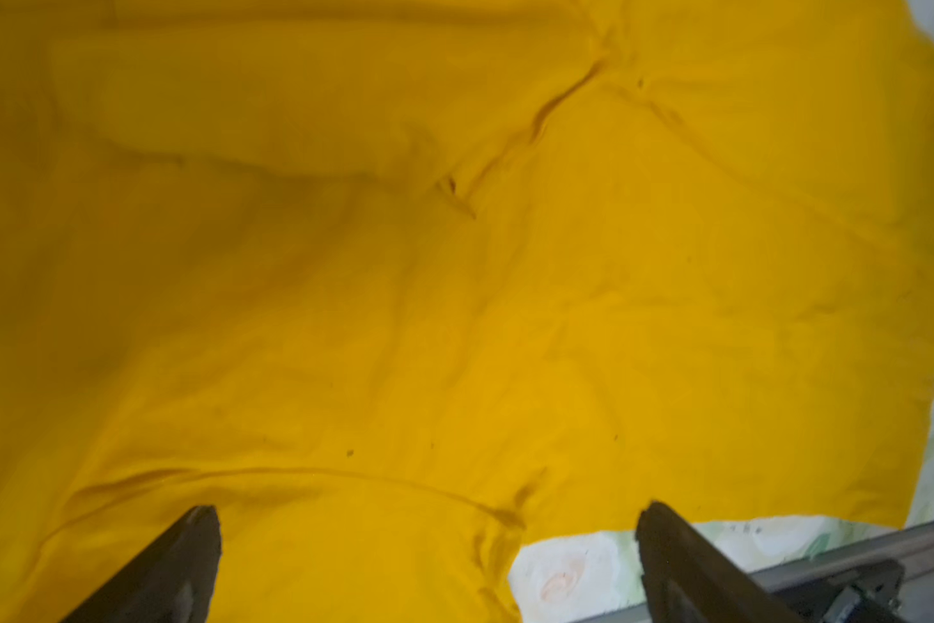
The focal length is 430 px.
up/down in my cam frame to face the yellow cloth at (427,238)
Up
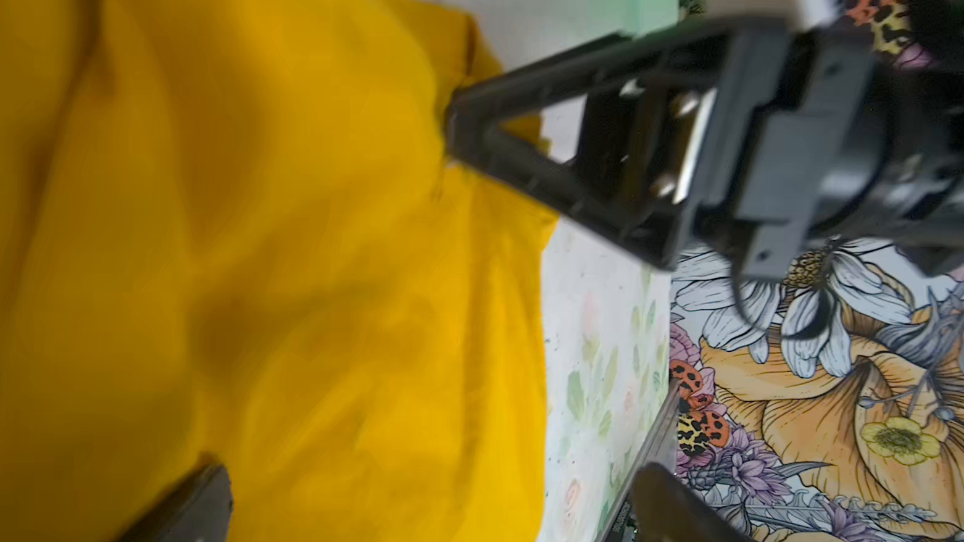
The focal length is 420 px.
up/down in my cam frame to face the yellow cloth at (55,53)
Up
